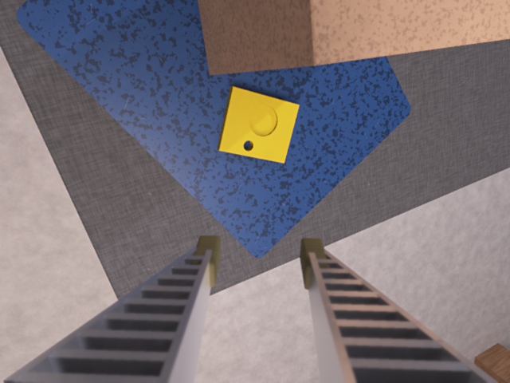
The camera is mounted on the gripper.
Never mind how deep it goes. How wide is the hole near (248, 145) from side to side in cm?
1 centimetre

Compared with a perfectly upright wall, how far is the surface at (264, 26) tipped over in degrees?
0 degrees

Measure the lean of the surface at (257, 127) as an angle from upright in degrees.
89 degrees

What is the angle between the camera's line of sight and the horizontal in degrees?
63 degrees

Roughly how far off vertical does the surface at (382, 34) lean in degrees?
90 degrees

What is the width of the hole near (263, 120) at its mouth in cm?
3 centimetres

